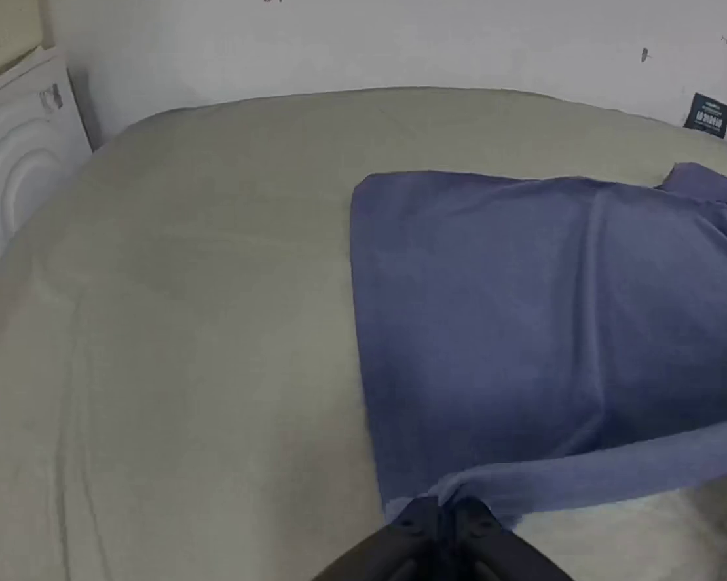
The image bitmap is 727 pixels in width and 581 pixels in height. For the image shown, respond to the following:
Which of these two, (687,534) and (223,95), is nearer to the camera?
(687,534)

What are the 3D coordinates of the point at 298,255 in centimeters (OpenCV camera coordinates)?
(-6.2, -3.3, 35.1)

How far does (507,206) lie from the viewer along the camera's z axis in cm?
37.3

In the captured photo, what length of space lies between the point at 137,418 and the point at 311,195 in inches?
11.58

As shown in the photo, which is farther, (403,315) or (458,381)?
(403,315)

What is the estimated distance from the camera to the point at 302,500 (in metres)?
0.20

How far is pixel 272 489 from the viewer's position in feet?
0.67

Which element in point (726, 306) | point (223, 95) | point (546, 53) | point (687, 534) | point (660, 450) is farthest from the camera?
point (223, 95)

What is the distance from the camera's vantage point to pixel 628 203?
0.37 metres

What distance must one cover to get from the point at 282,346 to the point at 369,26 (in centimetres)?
87.2

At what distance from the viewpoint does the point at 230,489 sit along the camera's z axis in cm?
20.6

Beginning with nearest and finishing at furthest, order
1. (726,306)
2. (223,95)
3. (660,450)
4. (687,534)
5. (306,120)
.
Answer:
(660,450)
(687,534)
(726,306)
(306,120)
(223,95)

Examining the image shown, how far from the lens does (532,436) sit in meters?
0.20

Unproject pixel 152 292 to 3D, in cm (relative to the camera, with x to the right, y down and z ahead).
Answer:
(-21.4, -0.5, 34.5)

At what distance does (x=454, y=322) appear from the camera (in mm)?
271

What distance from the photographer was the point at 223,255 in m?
0.37

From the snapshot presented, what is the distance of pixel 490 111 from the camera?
66.8 centimetres

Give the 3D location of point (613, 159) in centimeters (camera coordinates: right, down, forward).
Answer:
(40.1, -24.0, 50.6)

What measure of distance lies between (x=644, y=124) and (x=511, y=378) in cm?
89.3

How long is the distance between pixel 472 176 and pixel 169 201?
400mm

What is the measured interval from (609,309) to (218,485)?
326 mm

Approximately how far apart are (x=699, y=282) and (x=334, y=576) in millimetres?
420

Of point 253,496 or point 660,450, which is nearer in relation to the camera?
point 660,450
